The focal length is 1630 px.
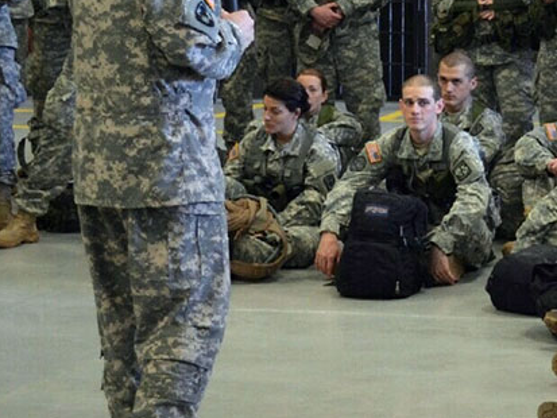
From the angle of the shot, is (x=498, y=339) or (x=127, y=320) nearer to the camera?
(x=127, y=320)

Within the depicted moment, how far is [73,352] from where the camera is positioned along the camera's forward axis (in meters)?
6.95

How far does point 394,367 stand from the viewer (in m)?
6.61

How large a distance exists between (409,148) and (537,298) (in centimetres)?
159

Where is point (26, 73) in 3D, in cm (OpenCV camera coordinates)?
(-160, -86, 1050)

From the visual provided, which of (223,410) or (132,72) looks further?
(223,410)

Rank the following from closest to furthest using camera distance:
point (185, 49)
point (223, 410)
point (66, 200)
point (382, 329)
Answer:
point (185, 49)
point (223, 410)
point (382, 329)
point (66, 200)

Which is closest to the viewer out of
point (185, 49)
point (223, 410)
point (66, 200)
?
point (185, 49)

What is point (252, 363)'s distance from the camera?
674 centimetres

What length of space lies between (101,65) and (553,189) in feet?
14.4

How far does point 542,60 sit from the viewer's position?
9.67m

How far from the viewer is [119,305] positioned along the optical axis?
477 centimetres

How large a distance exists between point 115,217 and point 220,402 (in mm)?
1655

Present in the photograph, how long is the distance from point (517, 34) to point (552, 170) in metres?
1.47

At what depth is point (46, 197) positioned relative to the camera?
959 centimetres

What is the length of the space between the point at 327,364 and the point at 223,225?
2.09 metres

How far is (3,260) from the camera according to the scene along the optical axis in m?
8.97

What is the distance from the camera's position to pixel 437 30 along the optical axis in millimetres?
9953

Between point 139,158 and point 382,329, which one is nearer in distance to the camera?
point 139,158

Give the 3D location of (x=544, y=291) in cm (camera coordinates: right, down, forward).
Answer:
(118, 37, 720)

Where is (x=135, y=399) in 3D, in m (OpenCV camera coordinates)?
(-0.40, 0.54, 4.68)

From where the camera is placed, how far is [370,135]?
1044 cm

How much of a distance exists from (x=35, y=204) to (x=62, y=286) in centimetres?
134
